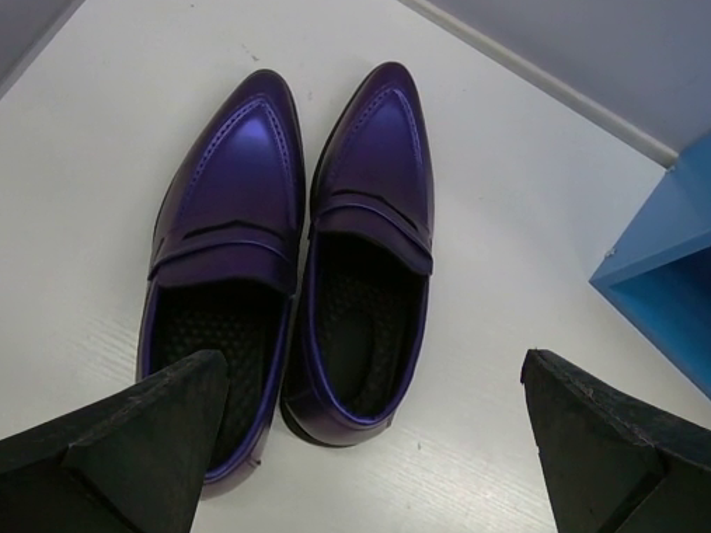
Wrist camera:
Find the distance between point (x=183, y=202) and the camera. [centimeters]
approx. 37.0 centimeters

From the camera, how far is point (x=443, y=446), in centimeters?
approx. 40.8 centimeters

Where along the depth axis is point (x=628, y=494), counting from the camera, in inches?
approx. 3.2 inches

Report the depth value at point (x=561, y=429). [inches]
approx. 4.5 inches

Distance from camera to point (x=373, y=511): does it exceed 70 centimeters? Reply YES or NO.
NO

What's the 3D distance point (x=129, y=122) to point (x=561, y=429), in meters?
approx. 0.407 meters

